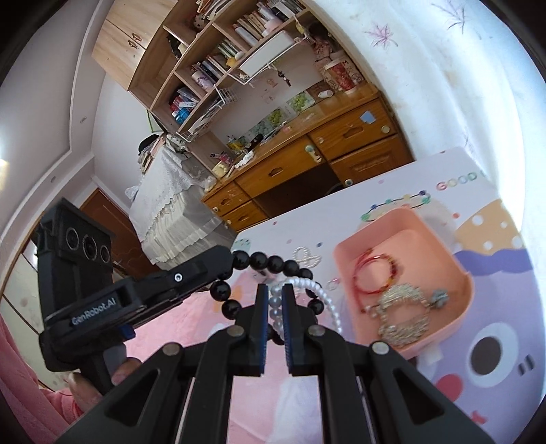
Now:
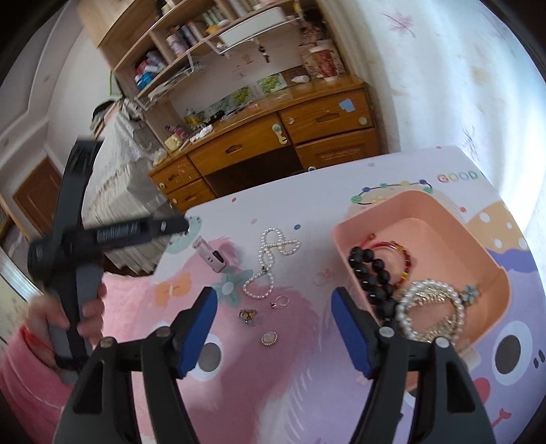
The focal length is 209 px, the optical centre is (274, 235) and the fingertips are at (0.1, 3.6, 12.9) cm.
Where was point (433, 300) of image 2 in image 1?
[406, 302]
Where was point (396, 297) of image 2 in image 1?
[379, 300]
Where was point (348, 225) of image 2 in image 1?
[346, 244]
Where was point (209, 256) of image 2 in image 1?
[254, 273]
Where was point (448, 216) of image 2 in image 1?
[425, 228]
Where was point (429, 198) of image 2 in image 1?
[411, 213]
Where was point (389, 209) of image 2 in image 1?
[379, 227]
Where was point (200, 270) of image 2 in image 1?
[248, 283]
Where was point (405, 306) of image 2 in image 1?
[381, 307]
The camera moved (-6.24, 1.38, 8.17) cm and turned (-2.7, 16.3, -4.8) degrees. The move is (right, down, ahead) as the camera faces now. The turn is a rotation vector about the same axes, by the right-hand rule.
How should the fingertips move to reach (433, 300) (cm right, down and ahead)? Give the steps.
Match in image 1: (406, 302)
Lens distortion: too large to triangulate
Estimated depth ≈ 14.5 cm
Right of the camera ≈ 14.8 cm
Down from the camera ≈ 6.1 cm
Offset = (right, down, depth) − fingertips = (14.8, 6.1, 14.5) − (0.1, 3.6, 12.9) = (14.7, 2.5, 1.6) cm
Between the fingers? no
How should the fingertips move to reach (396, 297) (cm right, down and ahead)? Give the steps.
Match in image 1: (379, 300)
Lens distortion: significant, but it mostly cancels in the depth
With the camera's turn undone = (379, 300) rotated by (2.7, -16.3, 4.8) degrees = (307, 289)
Shift in x = 307 − 396 = -89 px
Pixels from centre = 307 − 274 = 33 px
Depth = (focal length × move right − pixels from centre × move ahead) / shift = (209 × (-6.24) − 33 × 8.17) / (-89) = (-1304.16 − 269.61) / (-89) = -1573.77 / (-89) = 17.7 cm
Right of the camera ≈ 12.2 cm
Down from the camera ≈ 6.2 cm
Offset = (right, down, depth) − fingertips = (12.2, 6.2, 17.7) − (0.1, 3.6, 12.9) = (12.1, 2.6, 4.8) cm
Between the fingers? no
